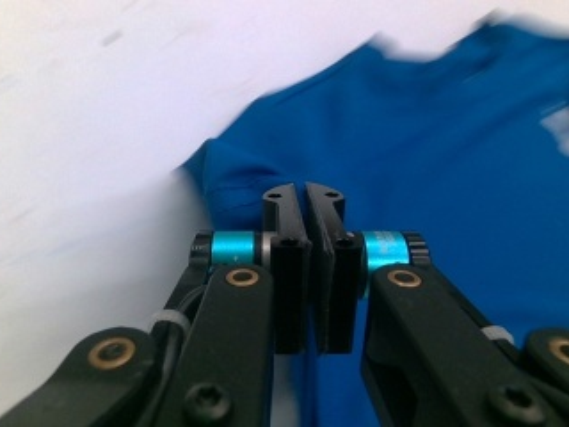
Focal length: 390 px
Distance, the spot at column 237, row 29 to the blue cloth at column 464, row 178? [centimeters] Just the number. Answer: 15.7
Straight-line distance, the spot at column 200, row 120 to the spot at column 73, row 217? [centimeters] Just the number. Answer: 7.5
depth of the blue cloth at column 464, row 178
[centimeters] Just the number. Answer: 20.9
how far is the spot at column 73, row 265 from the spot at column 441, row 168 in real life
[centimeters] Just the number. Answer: 18.0
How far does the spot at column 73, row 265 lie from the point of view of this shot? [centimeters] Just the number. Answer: 13.6
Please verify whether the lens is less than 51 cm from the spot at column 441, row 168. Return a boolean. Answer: true
